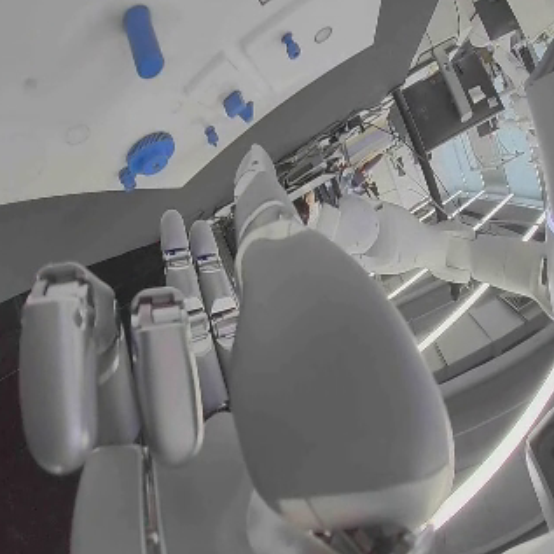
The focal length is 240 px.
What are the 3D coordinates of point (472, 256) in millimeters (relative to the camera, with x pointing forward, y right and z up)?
(403, 421, 32)

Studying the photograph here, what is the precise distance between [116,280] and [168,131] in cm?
73.6

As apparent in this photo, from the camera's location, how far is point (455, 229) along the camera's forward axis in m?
0.42

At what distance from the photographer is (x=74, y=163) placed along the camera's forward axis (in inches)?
6.97

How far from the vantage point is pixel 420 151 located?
0.53 metres

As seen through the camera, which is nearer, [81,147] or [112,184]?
[81,147]

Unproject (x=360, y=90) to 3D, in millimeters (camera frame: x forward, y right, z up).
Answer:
(436, 187, 328)

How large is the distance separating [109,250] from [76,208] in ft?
0.89

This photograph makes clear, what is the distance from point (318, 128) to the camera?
0.57 meters

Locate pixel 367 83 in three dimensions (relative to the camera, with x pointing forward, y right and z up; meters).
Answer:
(0.415, 0.197, 0.331)

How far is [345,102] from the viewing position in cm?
47.4

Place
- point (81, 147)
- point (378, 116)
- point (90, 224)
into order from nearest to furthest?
point (81, 147) → point (90, 224) → point (378, 116)

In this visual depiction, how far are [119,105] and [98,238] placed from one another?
1.059 ft

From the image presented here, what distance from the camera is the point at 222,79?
209 millimetres

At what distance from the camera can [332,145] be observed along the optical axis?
2.386ft

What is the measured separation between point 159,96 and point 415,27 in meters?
0.39

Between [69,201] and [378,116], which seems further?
[378,116]

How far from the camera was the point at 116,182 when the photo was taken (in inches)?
10.36

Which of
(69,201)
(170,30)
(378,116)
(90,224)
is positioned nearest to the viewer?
(170,30)

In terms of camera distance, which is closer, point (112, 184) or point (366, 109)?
point (112, 184)

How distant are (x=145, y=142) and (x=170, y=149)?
0.04 metres

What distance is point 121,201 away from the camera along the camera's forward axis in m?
0.33

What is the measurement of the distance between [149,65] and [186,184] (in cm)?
36.8
